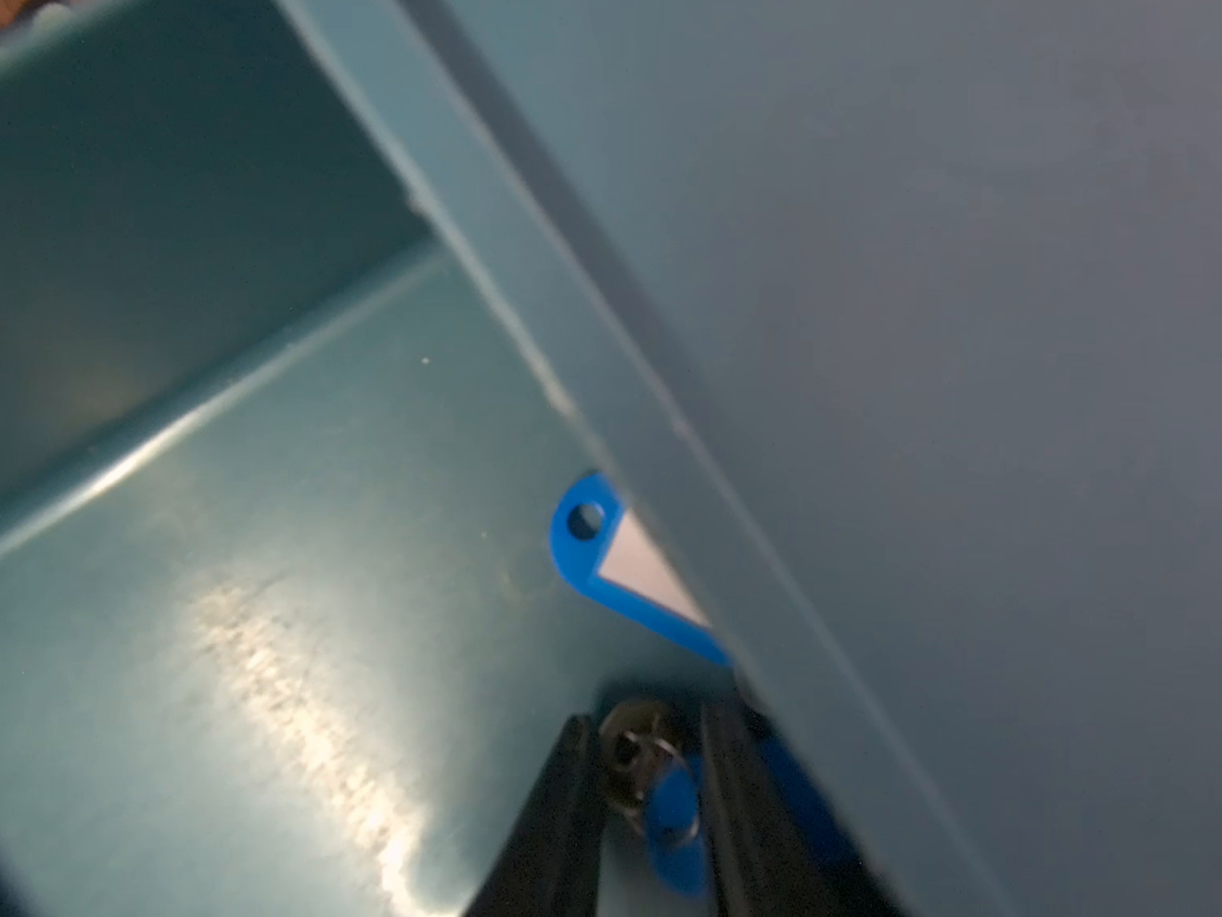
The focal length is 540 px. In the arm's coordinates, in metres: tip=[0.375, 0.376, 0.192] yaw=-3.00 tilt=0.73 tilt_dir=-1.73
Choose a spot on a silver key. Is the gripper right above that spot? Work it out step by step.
Silver key: at (635, 755)
Spot straight below the gripper: (626, 745)
Offset right in the picture ≈ 0.002 m
Offset up in the picture ≈ -0.001 m
Picture right, in the arm's axes = (cos(yaw), sin(yaw)) = (cos(-3.00), sin(-3.00)) = (-0.990, -0.141)
Picture up, in the arm's axes = (-sin(yaw), cos(yaw)) = (0.141, -0.990)
Move = offset right × picture right + offset up × picture up = 0.002 × (-0.990, -0.141) + (-0.001) × (0.141, -0.990) = (-0.002, 0.001) m
New position = tip + move = (0.375, 0.376) + (-0.002, 0.001) = (0.373, 0.377) m
Length of the move = √((-0.002)² + 0.001²) = 0.002 m
Lined up (within 0.02 m)? 0.002 < 0.02, so yes
